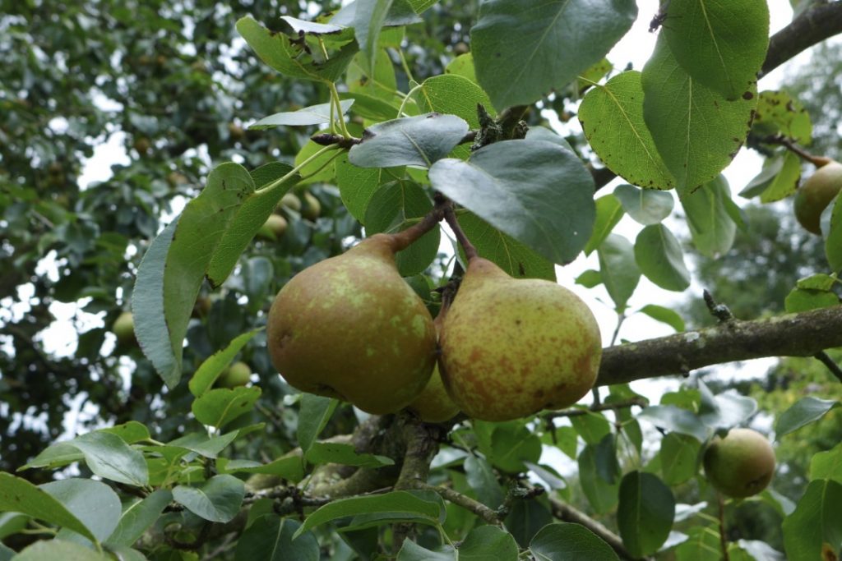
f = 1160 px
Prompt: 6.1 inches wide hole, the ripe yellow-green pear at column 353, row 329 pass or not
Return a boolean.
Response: true

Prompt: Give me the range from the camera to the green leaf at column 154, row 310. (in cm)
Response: 49.5 centimeters

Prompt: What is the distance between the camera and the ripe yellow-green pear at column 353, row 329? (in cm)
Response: 46.1 centimeters

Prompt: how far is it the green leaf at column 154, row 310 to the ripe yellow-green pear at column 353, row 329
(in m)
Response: 0.094 meters

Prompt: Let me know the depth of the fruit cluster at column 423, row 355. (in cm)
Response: 47.9 centimeters

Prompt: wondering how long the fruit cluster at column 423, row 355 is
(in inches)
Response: 5.3 inches

